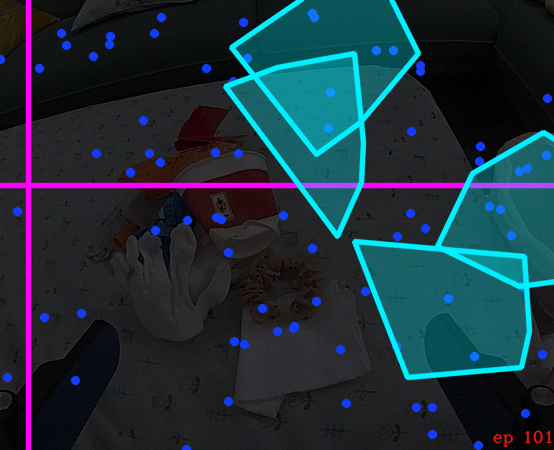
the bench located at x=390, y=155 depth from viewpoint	17.6 inches
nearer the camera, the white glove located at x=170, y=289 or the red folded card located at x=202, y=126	The white glove
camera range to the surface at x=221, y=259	13.0 inches
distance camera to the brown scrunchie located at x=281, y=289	14.0 inches
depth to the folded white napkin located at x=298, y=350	12.2 inches
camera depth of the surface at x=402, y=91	20.7 inches
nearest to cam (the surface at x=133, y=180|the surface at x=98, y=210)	The surface at x=133, y=180
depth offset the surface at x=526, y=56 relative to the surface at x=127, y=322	15.3 inches
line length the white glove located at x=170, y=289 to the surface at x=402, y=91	17.2 inches
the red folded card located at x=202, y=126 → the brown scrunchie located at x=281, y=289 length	9.0 inches
